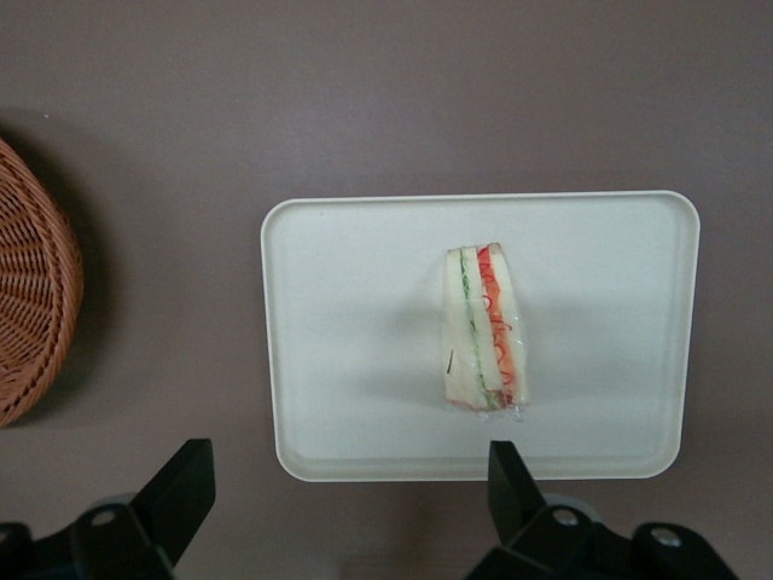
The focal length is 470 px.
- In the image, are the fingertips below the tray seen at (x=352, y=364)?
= yes
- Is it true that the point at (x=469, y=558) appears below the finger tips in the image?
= yes
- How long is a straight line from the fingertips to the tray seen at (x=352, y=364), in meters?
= 0.275
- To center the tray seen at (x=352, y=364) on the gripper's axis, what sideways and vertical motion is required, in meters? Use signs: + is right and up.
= -0.021, -0.056
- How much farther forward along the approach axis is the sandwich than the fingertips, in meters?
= 0.200
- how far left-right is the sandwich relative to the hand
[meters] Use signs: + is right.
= 0.086
